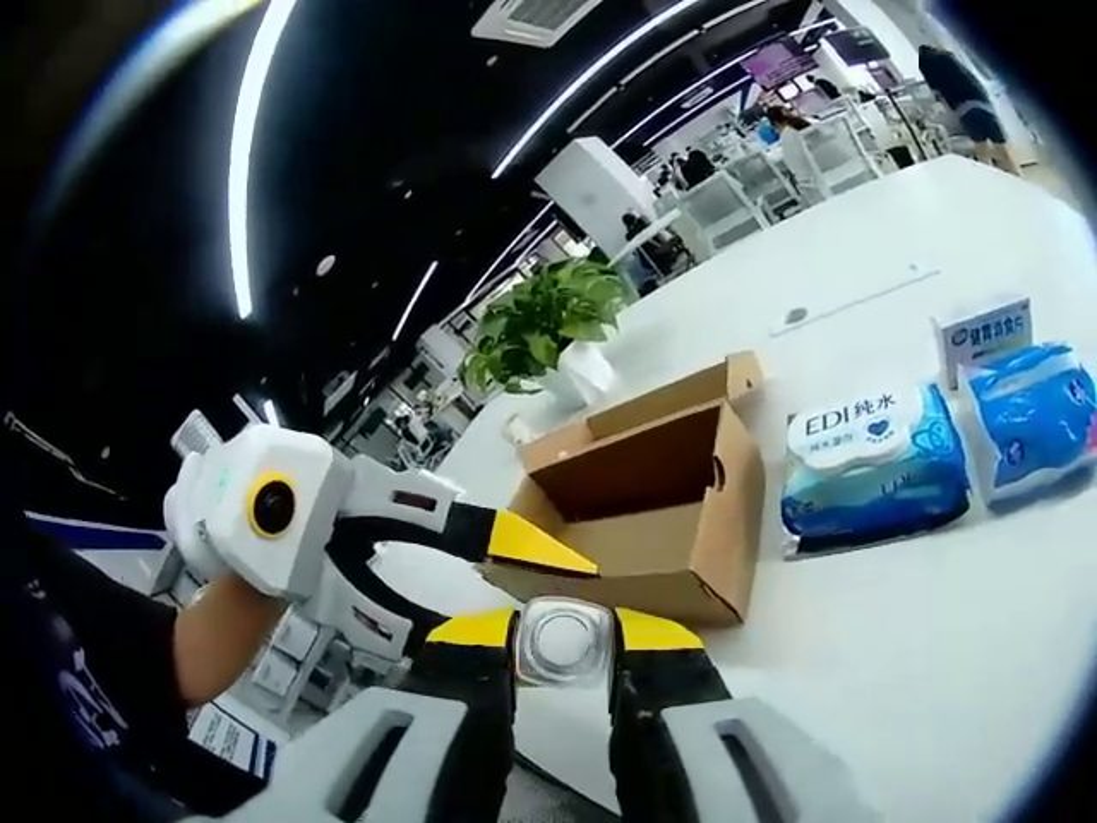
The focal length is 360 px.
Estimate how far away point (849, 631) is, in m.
0.15
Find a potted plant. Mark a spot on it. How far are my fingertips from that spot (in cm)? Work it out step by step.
Where the fingertips would meet: at (595, 589), depth ≈ 12.8 cm
Potted plant: at (539, 333), depth ≈ 68.0 cm
Ahead = object depth − fingertip depth = 68.0 − 12.8 = 55.2 cm
Right of the fingertips ≈ -6.2 cm
Down from the fingertips ≈ -26.4 cm
Total distance = √(ahead² + right² + down²) = √(55.2² + (-6.2)² + (-26.4)²) = 61.5 cm
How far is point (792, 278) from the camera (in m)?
0.50
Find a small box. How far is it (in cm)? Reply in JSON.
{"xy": [648, 487], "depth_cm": 38.5}
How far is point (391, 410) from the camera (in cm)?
577.2
